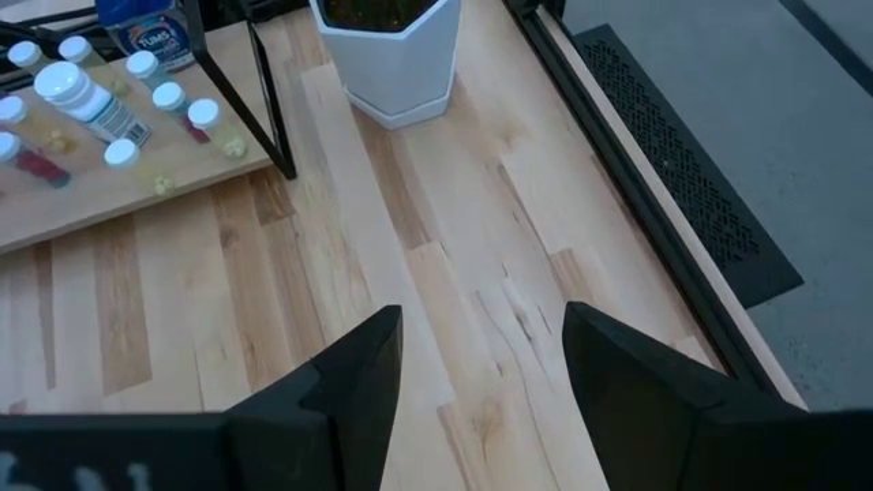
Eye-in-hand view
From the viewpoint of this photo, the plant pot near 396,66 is 15.7 in away.
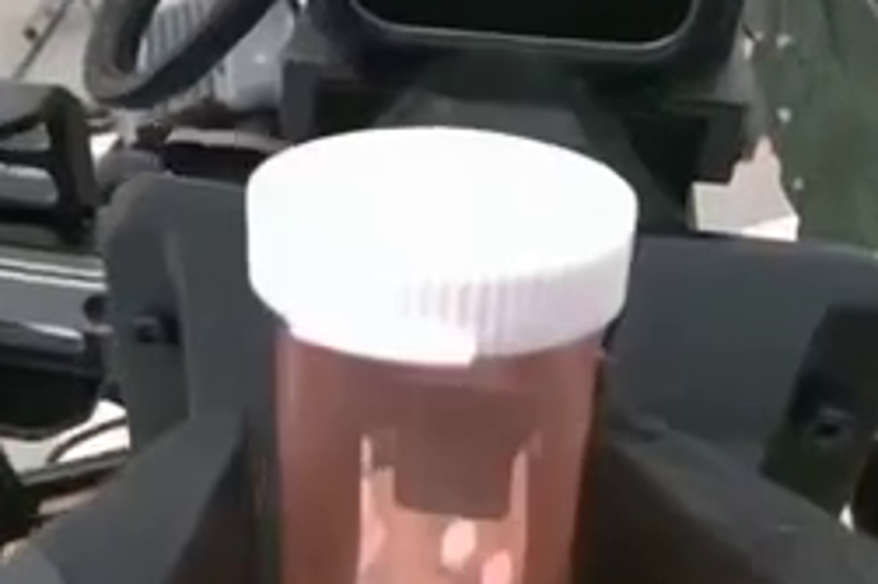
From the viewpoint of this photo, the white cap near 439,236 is 3.1 in away.
